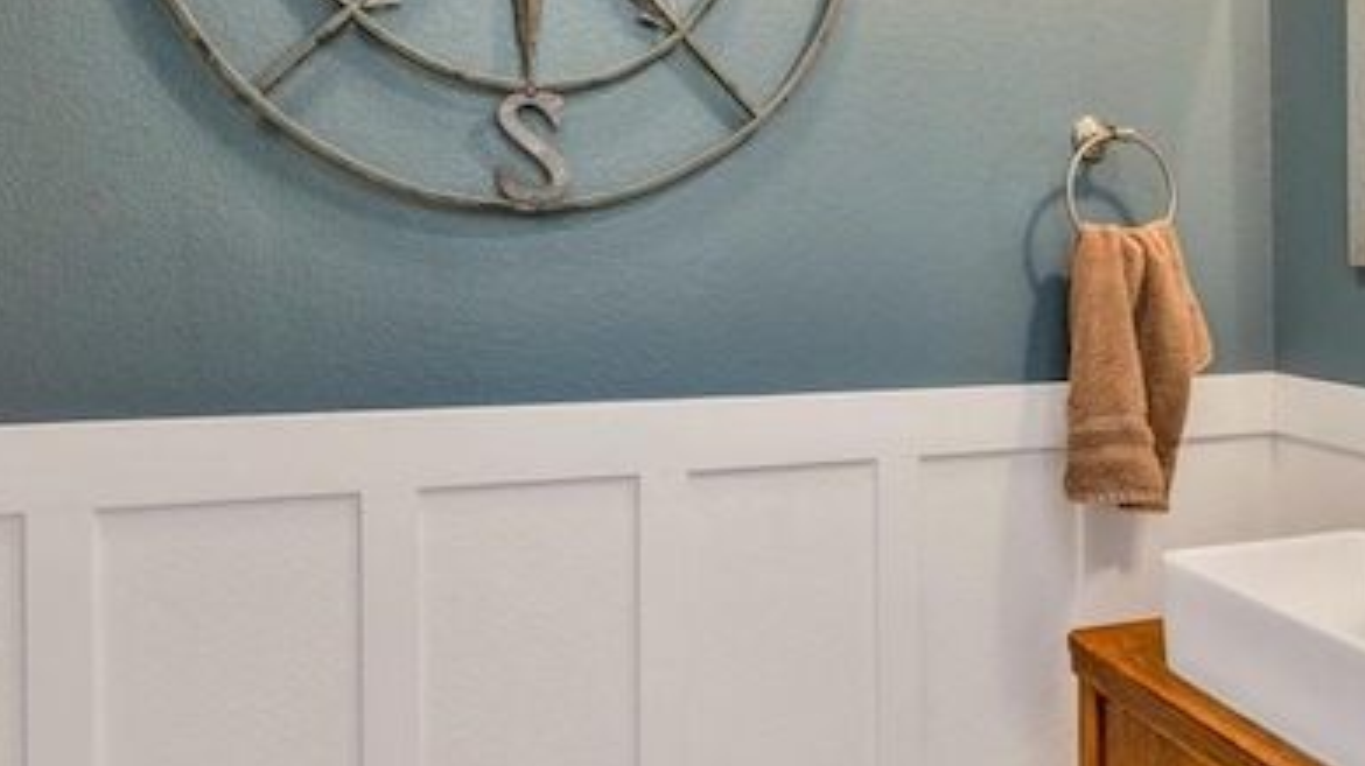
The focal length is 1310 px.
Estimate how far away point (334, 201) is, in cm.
128.6
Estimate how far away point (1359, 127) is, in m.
1.426
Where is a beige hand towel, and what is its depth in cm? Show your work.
Location: (1132, 365)
Edge pixels: (1121, 505), (1142, 225)
Apparent size = √((1142 - 1121)² + (505 - 225)²) = 281 px
Real size ≈ 30.4 cm
Depth = focal length · real size / apparent size = 1310 · 30.4 / 281 = 141.7 cm
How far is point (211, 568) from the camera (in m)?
1.248
